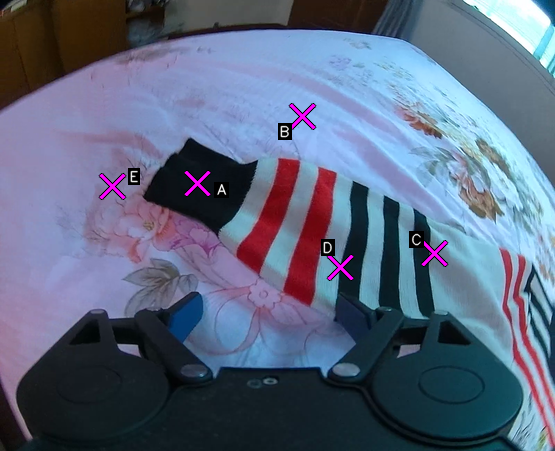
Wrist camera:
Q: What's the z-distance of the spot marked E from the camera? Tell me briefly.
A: About 165 mm from the camera.
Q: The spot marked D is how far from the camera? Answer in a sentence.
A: That's 173 mm.
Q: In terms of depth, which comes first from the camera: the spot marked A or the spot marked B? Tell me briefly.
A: The spot marked A, it seems.
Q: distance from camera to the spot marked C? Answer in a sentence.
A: It's 198 mm away.
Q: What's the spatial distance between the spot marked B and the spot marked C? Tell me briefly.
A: 189 mm or so.
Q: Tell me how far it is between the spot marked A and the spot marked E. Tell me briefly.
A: Best guess: 67 mm.
